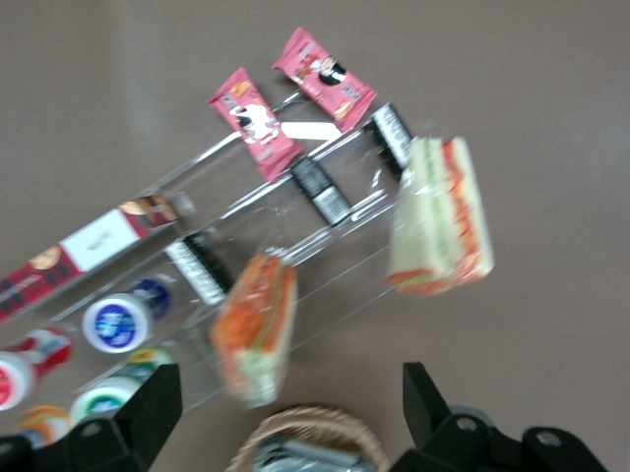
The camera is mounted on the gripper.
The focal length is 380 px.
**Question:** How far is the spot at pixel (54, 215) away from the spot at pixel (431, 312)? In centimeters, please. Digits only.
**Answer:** 53.8

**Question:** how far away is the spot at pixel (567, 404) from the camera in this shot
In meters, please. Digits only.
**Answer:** 0.556

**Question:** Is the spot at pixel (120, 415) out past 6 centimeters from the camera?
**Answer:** yes

